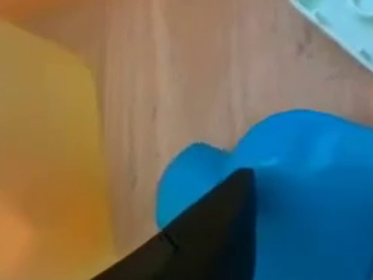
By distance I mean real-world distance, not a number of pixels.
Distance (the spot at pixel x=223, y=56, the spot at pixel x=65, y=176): 5.7 centimeters.
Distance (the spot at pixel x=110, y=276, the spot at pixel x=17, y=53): 9.0 centimeters.
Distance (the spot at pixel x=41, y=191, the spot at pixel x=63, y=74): 3.7 centimeters.
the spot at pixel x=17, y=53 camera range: 13.9 centimeters.
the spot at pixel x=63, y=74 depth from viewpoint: 15.5 centimeters.
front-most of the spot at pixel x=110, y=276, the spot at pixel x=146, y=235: The spot at pixel x=110, y=276.
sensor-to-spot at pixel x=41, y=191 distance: 13.9 centimeters.
